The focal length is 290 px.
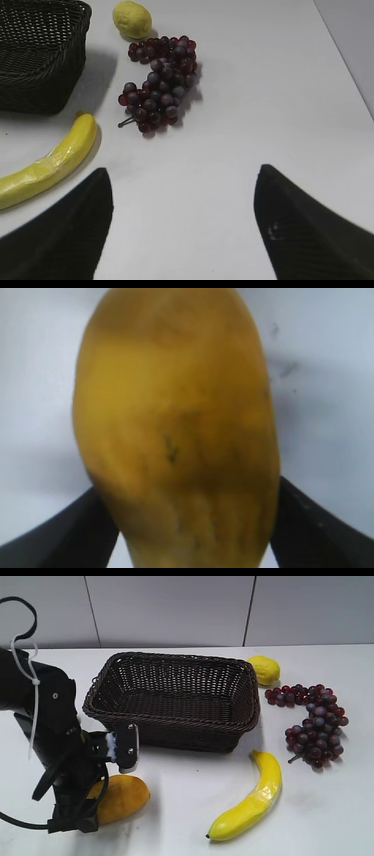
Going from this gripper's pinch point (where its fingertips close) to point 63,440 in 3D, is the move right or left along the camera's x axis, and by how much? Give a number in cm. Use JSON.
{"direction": "left", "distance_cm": 5.6}

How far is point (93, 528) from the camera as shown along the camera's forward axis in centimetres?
8.9

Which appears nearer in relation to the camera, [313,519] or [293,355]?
[313,519]

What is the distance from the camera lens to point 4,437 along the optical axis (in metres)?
0.121

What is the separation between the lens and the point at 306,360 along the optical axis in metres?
0.125

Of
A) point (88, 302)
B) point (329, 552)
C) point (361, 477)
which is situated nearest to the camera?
point (329, 552)

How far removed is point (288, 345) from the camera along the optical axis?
12.3 centimetres

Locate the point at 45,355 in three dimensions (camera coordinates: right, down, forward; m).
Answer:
(-0.056, -0.025, 0.113)

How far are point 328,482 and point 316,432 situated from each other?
0.028m

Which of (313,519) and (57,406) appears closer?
(313,519)

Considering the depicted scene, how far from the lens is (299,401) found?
0.428ft

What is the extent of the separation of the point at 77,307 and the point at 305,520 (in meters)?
0.109

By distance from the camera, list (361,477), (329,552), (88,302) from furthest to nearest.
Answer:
(361,477)
(88,302)
(329,552)

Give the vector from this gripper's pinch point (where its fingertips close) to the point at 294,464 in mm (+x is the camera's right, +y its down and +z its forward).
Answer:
(49, -11, 19)

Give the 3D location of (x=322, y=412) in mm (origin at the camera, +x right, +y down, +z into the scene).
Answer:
(61, -3, 133)

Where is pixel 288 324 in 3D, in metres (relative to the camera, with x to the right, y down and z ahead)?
(0.042, -0.040, 0.120)

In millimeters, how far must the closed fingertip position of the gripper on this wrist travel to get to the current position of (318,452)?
65

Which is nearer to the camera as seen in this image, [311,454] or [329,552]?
[329,552]

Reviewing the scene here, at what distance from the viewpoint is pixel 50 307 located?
11.0cm

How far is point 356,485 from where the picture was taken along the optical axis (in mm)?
145

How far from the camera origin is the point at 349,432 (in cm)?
13.6

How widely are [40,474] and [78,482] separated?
0.054ft

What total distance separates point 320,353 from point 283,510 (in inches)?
2.73

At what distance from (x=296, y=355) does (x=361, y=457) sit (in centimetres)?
6.1

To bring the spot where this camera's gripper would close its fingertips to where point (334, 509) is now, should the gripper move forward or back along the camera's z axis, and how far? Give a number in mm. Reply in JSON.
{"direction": "forward", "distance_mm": 28}

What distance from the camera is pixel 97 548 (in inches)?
3.66
